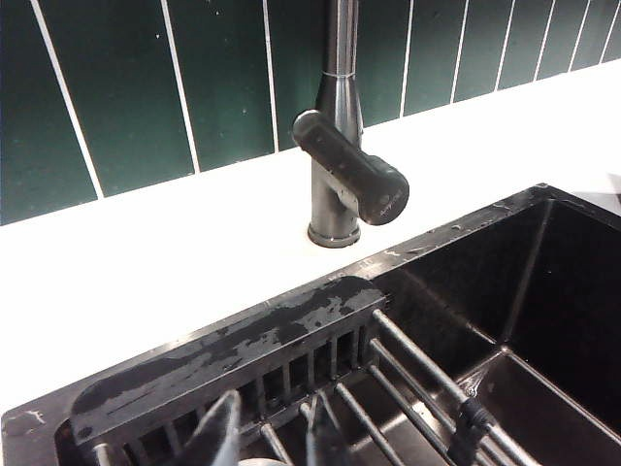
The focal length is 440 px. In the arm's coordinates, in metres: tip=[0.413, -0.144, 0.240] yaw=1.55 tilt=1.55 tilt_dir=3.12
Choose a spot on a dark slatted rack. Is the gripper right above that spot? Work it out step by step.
Dark slatted rack: pixel (292, 340)
Going straight down, the gripper lands: below the picture
Offset right in the picture ≈ -0.019 m
Offset up in the picture ≈ 0.153 m
Picture right, in the arm's axes = (cos(yaw), sin(yaw)) = (cos(1.55), sin(1.55)) = (0.021, 1.000)
Picture up, in the arm's axes = (-sin(yaw), cos(yaw)) = (-1.000, 0.021)
Move = offset right × picture right + offset up × picture up = -0.019 × (0.021, 1.000) + 0.153 × (-1.000, 0.021) = (-0.153, -0.016) m
New position = tip + move = (0.413, -0.144) + (-0.153, -0.016) = (0.260, -0.160) m
Length of the move = √((-0.153)² + (-0.016)²) = 0.154 m
Lined up (within 0.02 m)? 0.154 ≥ 0.02, so no
